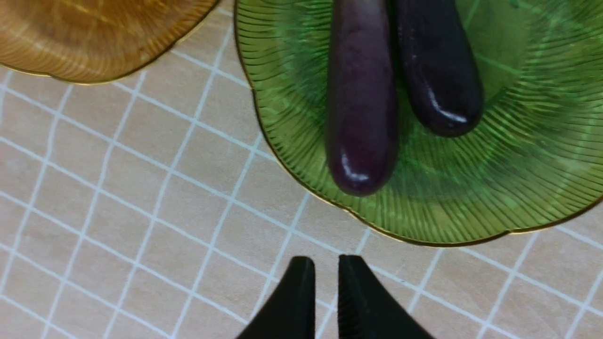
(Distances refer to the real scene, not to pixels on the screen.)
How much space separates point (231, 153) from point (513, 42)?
0.199 m

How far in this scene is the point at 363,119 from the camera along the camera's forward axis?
24.5 cm

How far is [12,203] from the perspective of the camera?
33.1 centimetres

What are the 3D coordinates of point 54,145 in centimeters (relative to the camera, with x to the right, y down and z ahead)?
(-19.2, -2.4, 32.1)

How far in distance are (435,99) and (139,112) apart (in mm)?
206

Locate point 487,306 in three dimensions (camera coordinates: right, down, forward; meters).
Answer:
(0.118, 0.086, 0.286)

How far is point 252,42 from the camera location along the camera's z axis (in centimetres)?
26.3

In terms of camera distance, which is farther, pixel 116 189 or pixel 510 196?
pixel 116 189

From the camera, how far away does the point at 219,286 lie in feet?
1.020

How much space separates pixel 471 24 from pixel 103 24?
0.253 meters

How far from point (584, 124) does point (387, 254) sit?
0.480 feet

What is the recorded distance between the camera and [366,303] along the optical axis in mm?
88

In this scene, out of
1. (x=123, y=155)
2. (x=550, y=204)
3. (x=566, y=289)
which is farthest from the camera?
(x=123, y=155)

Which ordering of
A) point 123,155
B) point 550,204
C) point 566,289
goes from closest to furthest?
1. point 550,204
2. point 566,289
3. point 123,155

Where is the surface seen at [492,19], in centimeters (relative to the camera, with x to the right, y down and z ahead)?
(11.6, -10.0, 27.3)

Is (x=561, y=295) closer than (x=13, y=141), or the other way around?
(x=561, y=295)

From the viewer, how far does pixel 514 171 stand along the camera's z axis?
0.271 m

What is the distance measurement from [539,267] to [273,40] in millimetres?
227

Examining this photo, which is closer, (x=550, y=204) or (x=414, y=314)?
(x=550, y=204)

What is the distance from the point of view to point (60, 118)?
319mm

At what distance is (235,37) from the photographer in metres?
0.257

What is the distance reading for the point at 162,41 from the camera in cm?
28.8

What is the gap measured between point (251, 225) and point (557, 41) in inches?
9.13
